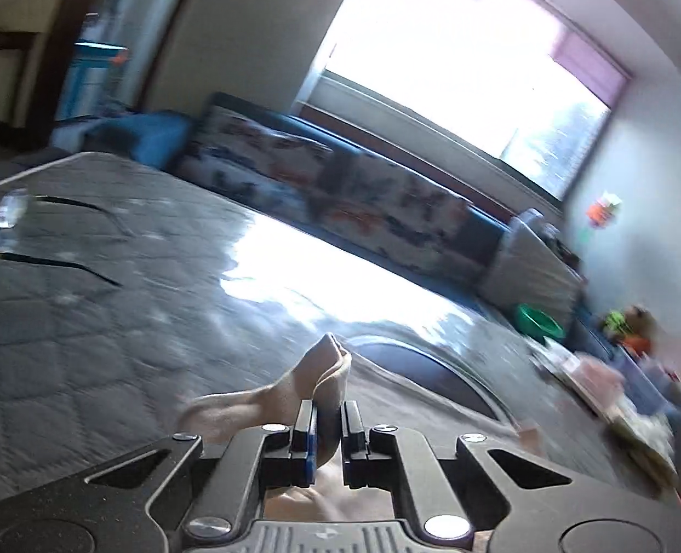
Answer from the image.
**Question:** Please tell me the depth of the spot at pixel (x=642, y=190) as seen from the camera.
A) 2.01 m B) 3.93 m
**Answer:** A

**Question:** Which is closer: the spot at pixel (x=68, y=458), the spot at pixel (x=585, y=19)?
A) the spot at pixel (x=68, y=458) B) the spot at pixel (x=585, y=19)
**Answer:** A

**Question:** Checking: how far is the spot at pixel (x=206, y=276) from my camera right now?
A) 0.43 m B) 0.20 m
**Answer:** A

**Question:** Tell me the distance between the camera and the spot at pixel (x=426, y=362).
A) 0.28 m B) 0.09 m C) 0.49 m D) 0.16 m
**Answer:** C

**Question:** What distance is the spot at pixel (x=92, y=34) from the camera at?
A) 9.78 m B) 2.70 m C) 6.37 m D) 4.15 m
**Answer:** B

**Question:** From this vantage point, how far off is the spot at pixel (x=607, y=317)?
A) 1.88 m B) 0.90 m C) 0.43 m
**Answer:** A

